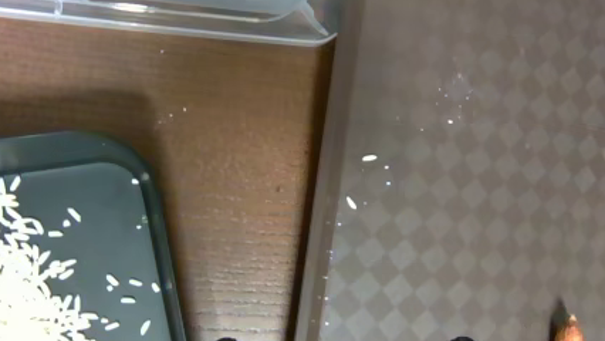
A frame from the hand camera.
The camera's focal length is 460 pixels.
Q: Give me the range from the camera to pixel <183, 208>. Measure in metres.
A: 0.208m from the camera.
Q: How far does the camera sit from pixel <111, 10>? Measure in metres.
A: It's roughly 0.202m from the lens.
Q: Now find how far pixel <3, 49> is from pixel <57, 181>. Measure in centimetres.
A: Best guess: 5.6cm.
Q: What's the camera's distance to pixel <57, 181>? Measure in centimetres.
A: Looks like 19.4cm.
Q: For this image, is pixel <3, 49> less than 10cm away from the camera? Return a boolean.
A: false
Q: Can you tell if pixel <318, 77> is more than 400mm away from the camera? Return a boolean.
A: false
